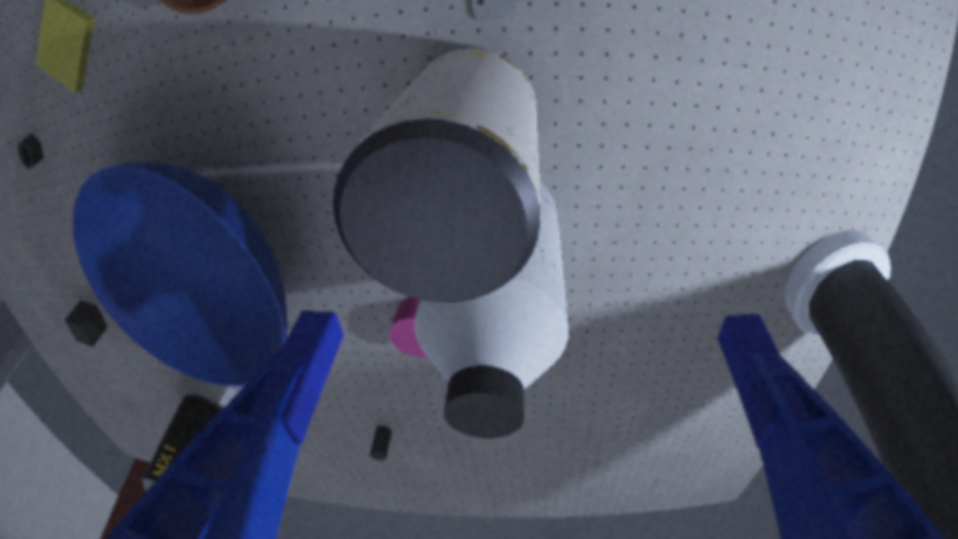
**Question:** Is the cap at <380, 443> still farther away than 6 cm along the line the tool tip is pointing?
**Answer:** yes

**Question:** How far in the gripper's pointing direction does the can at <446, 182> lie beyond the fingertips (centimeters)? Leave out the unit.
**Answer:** 4.0

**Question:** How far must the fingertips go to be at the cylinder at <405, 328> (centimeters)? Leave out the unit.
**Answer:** 21.4

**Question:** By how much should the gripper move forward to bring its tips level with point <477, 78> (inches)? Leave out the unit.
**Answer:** 3.8

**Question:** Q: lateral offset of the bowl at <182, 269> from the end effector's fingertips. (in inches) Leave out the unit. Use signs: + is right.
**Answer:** -10.9

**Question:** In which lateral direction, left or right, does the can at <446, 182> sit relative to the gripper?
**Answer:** left

